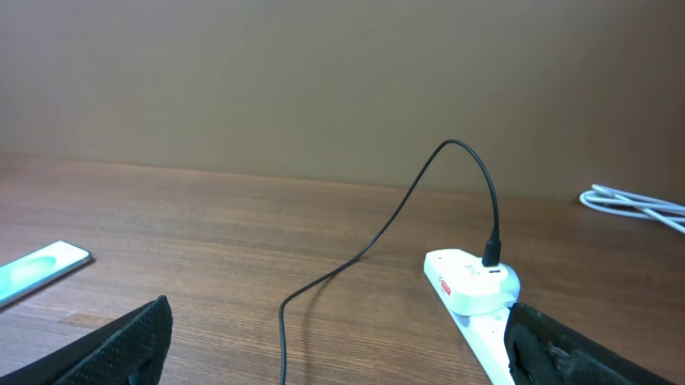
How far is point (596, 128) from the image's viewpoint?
529 mm

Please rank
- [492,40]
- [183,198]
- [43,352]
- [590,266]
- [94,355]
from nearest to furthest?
[94,355] → [43,352] → [590,266] → [492,40] → [183,198]

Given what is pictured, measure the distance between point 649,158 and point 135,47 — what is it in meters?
0.860

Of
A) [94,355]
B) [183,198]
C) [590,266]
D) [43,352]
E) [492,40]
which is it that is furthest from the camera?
[183,198]

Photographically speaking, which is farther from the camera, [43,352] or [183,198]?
[183,198]

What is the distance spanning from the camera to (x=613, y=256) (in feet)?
1.453

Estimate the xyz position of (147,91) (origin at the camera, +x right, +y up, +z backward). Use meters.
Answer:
(-0.348, 0.182, -0.625)

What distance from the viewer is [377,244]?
1.503 feet

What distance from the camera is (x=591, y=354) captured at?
6.5 cm

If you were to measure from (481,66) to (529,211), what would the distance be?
0.784ft

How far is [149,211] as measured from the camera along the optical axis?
52.7cm

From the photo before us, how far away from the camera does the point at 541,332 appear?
79 mm

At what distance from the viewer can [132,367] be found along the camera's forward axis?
7.9 centimetres

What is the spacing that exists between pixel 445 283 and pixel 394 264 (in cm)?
10.6

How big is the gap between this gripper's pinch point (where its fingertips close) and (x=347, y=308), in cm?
27.1

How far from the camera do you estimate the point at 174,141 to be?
66.1cm

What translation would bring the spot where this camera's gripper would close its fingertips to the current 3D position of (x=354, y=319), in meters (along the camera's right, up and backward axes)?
(0.016, -0.091, -0.246)

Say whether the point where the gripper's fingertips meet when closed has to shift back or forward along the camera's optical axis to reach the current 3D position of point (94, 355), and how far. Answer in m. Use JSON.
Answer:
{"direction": "back", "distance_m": 0.029}

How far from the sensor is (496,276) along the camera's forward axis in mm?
310

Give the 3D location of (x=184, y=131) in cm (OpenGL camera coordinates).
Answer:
(-28.9, 11.3, -64.7)

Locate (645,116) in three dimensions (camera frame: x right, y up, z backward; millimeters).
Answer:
(456, 113, -511)

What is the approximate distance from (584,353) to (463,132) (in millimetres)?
538

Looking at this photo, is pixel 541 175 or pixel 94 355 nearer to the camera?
pixel 94 355

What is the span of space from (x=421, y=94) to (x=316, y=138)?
191 millimetres

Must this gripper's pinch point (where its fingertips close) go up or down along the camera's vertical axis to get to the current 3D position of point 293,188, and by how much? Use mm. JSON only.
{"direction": "up", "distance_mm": 40}

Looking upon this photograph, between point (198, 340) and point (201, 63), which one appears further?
point (201, 63)

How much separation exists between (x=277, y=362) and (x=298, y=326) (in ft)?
0.133
